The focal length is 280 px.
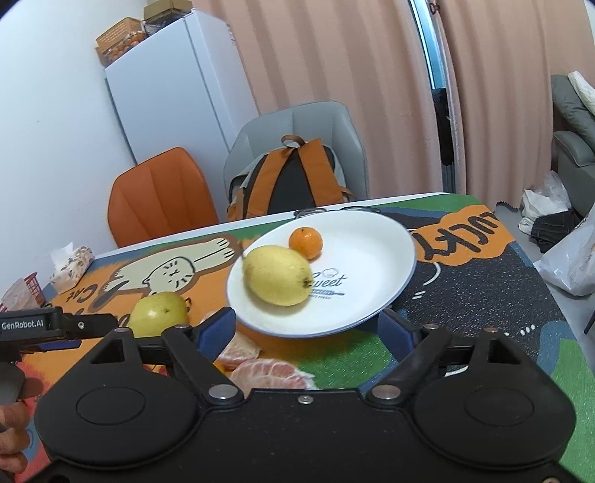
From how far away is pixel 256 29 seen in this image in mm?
1139

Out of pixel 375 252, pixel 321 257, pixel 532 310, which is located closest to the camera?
pixel 532 310

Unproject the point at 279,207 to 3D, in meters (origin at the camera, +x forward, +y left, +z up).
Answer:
(0.705, 0.068, 0.098)

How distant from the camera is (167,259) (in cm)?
48.5

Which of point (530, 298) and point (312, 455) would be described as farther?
point (530, 298)

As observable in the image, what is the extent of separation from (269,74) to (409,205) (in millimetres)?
1274

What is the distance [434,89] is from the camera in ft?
4.239

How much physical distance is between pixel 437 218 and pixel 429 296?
0.155 meters

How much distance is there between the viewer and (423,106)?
1.242m

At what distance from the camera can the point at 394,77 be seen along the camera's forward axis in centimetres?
118.7

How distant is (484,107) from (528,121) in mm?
354

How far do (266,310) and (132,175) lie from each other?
3.576 feet

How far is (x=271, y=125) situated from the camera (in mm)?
846

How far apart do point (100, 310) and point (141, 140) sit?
0.961 metres

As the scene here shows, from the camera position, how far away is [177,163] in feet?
3.331

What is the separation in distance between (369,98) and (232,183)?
92.4 centimetres

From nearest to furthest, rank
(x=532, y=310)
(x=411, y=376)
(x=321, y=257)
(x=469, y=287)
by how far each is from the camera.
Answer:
1. (x=411, y=376)
2. (x=532, y=310)
3. (x=469, y=287)
4. (x=321, y=257)

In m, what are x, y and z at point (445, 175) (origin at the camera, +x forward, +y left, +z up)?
(1.507, -0.855, 0.429)

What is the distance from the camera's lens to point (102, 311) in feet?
1.283

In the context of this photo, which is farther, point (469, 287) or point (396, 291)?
point (469, 287)

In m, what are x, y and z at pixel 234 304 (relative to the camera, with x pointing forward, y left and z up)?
(0.268, 0.071, -0.060)

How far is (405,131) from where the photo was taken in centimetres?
134.3

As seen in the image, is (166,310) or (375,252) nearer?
(166,310)
